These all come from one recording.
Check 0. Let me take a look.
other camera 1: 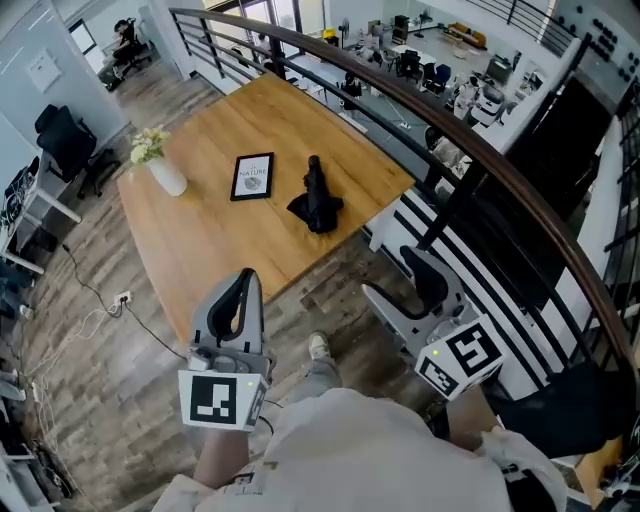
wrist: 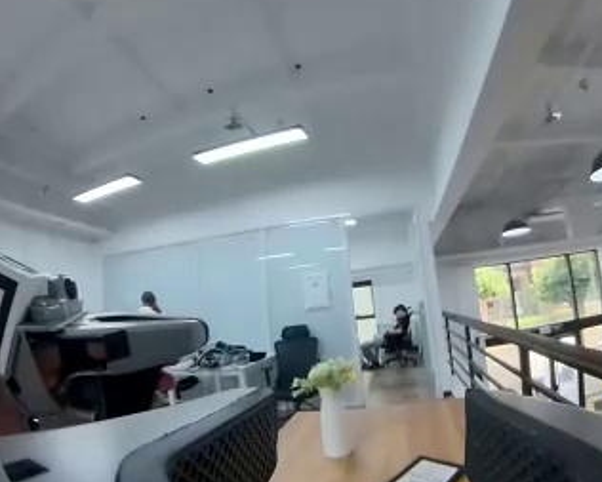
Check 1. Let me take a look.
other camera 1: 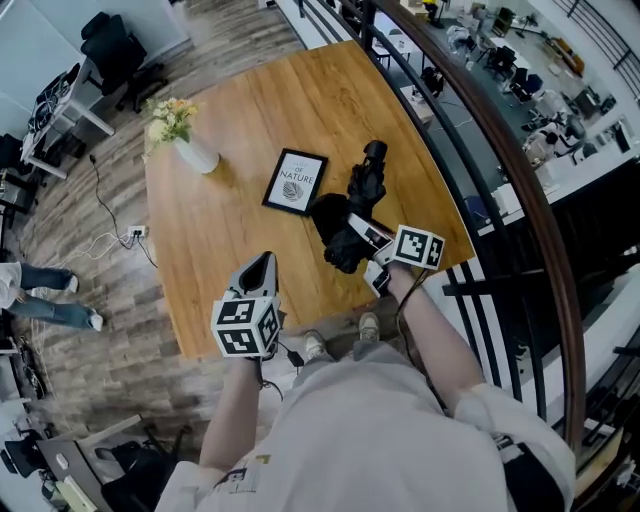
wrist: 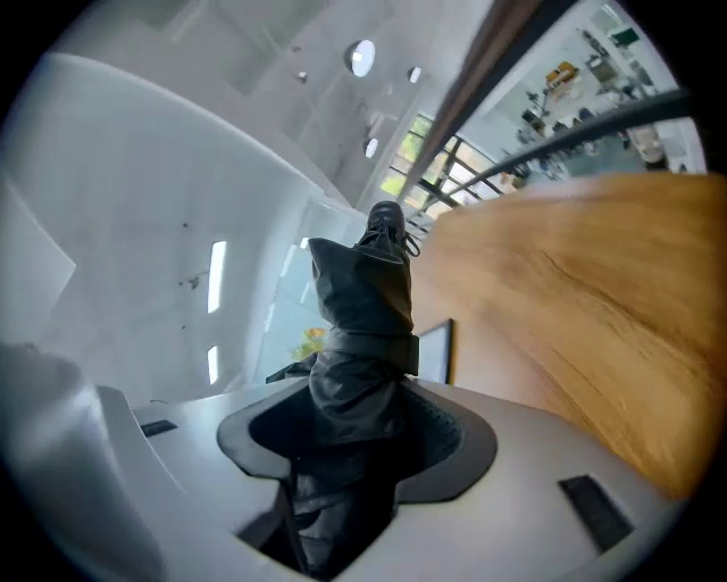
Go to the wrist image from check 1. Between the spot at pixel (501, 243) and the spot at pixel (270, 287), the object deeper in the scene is the spot at pixel (270, 287).
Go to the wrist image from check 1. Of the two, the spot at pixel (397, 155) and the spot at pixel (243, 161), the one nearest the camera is the spot at pixel (243, 161).
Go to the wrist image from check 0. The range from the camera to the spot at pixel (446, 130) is 2.00 m.
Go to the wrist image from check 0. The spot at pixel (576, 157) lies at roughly 3.62 m from the camera.
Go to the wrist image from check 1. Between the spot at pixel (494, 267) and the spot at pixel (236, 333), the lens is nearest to the spot at pixel (494, 267).
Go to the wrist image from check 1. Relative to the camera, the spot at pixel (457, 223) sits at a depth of 0.54 m.
